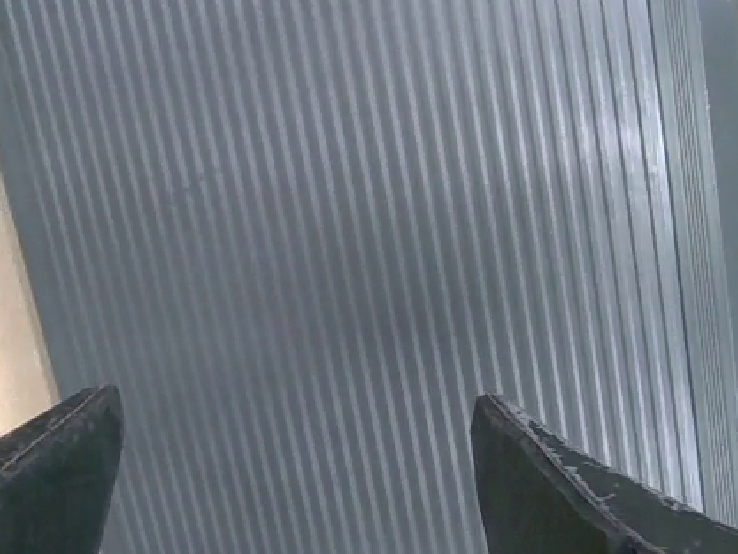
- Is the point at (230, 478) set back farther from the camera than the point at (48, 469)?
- yes
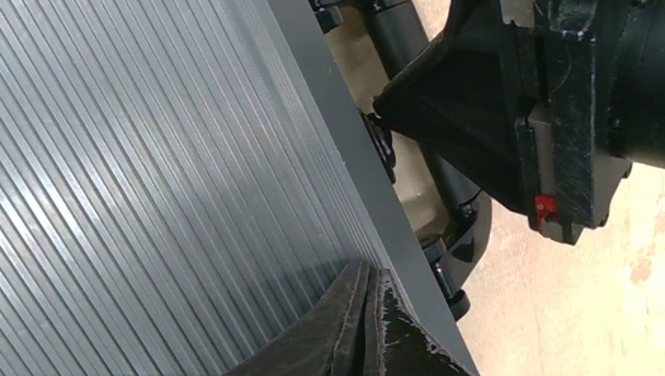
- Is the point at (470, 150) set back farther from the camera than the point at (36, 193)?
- yes
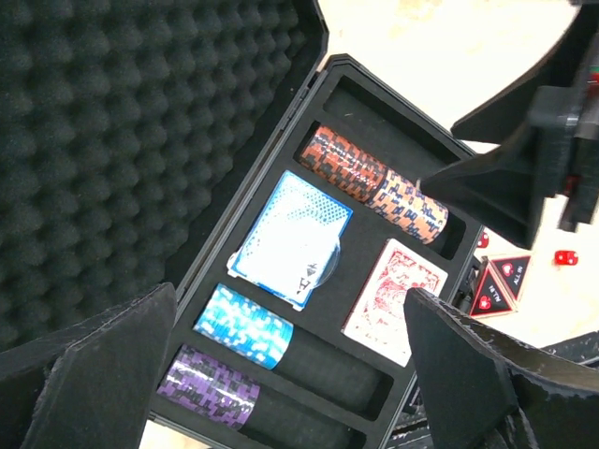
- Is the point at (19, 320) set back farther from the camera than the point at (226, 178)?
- no
